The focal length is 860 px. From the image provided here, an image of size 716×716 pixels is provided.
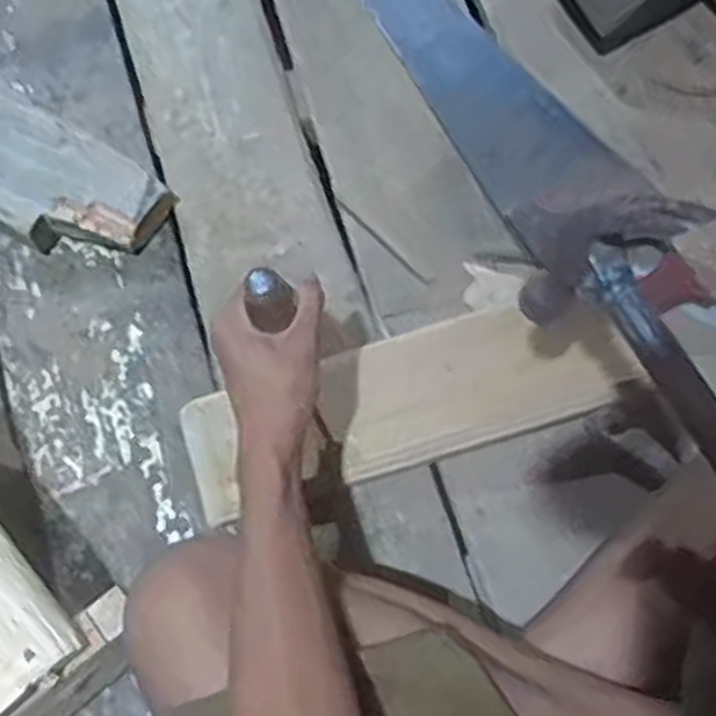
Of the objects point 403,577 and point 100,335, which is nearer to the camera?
point 403,577

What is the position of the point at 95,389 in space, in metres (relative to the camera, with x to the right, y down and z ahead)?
(-0.227, 0.027, 0.732)

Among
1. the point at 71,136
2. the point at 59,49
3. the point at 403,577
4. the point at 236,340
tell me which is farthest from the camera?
the point at 59,49

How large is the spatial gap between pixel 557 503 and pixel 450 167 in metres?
0.317

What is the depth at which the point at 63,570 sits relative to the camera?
0.675 metres

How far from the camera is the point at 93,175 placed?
29.05 inches

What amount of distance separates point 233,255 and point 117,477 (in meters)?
0.222

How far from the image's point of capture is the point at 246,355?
53.7 centimetres

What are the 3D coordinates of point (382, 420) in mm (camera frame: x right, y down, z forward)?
(19, 51, 695)

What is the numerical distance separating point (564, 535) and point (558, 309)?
0.268 m

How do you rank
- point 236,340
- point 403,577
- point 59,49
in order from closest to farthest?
1. point 236,340
2. point 403,577
3. point 59,49

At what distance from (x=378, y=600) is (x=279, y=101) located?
19.79 inches

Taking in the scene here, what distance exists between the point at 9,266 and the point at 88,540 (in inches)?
10.35

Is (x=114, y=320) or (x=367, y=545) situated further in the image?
(x=114, y=320)

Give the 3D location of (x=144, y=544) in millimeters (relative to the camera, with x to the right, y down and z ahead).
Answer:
(-175, 153, 687)

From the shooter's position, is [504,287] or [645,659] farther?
[504,287]

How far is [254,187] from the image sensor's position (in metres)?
0.804

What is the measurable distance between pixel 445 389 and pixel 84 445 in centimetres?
30.7

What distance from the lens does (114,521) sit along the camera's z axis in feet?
2.277

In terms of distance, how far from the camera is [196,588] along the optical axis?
0.482m

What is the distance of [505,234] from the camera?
0.769 metres

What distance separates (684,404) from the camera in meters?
0.430

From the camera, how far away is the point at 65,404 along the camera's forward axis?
727 millimetres
